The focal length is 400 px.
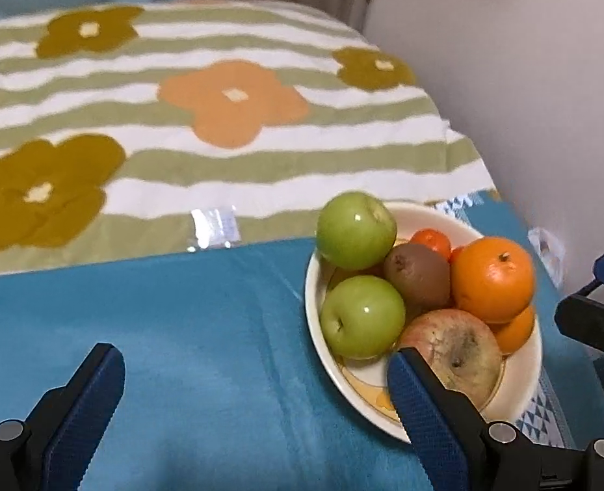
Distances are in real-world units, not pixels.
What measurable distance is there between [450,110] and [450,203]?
0.748 metres

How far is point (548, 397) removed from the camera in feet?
0.932

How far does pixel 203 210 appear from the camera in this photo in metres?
0.557

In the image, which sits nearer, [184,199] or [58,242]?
[58,242]

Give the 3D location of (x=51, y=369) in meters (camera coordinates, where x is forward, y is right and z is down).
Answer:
(0.213, -0.160, 0.082)

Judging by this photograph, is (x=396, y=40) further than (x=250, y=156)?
Yes

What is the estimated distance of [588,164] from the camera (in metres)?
0.682

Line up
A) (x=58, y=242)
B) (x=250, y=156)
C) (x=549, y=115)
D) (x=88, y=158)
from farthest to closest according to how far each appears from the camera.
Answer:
1. (x=549, y=115)
2. (x=250, y=156)
3. (x=88, y=158)
4. (x=58, y=242)

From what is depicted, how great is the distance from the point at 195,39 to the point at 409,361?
0.923 m

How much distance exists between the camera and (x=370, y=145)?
0.724 metres

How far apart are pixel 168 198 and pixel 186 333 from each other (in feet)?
1.133

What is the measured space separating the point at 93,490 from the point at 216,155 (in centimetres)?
54.6

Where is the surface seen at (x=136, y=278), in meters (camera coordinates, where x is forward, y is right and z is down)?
(0.273, -0.120, 0.024)

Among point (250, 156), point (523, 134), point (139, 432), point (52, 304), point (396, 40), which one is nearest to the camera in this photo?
point (139, 432)

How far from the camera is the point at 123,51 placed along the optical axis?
0.758 meters

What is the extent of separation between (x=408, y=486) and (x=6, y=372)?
275 millimetres

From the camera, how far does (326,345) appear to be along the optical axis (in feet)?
0.813

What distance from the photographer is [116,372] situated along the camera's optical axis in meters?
0.102

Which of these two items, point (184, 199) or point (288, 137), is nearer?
point (184, 199)

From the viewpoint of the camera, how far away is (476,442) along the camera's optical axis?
0.245 feet

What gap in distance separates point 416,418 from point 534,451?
0.116 ft

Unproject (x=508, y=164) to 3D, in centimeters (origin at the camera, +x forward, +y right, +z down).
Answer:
(89.7, 52.1, -19.8)

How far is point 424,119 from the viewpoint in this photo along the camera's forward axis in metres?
0.785
